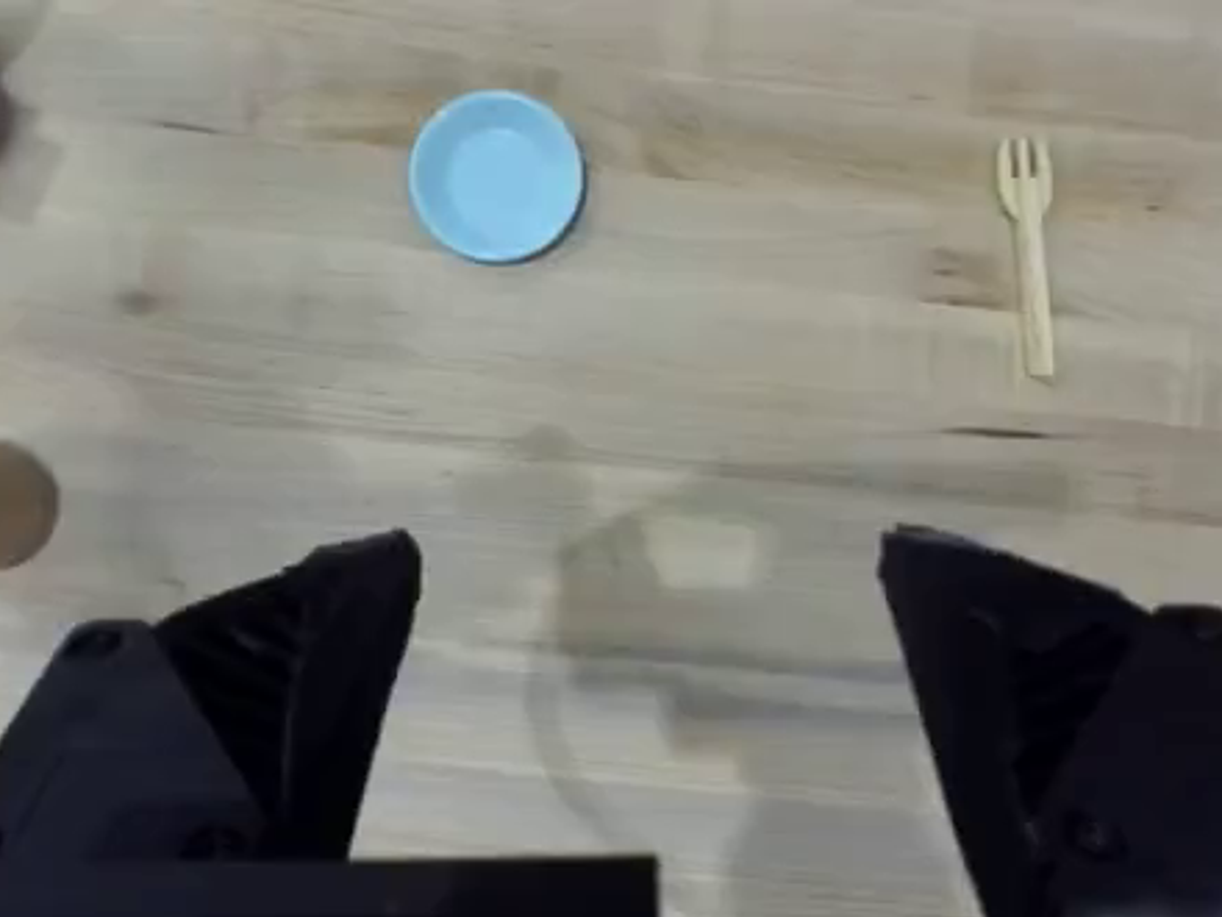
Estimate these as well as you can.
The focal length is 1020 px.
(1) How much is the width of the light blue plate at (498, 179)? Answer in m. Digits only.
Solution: 0.080
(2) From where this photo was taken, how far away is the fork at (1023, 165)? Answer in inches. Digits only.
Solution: 18.9
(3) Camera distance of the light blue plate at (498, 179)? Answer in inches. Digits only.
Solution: 18.5
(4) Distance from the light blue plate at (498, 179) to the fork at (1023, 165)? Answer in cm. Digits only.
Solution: 24.7
